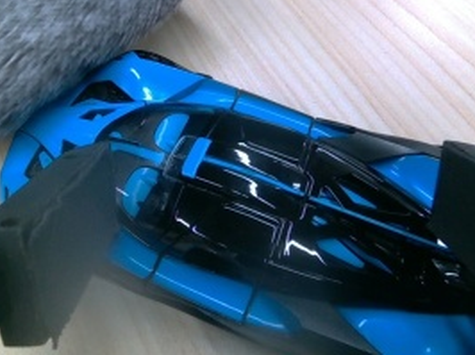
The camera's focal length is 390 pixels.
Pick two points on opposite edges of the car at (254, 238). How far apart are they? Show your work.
True size ≈ 6.2 cm
Edge pixels: (226, 326), (297, 111)
Apparent size = sqrt((297 - 226)^2 + (326 - 111)^2) = 226 px
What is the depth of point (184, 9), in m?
0.175
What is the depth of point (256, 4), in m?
0.178
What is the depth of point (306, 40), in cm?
16.8
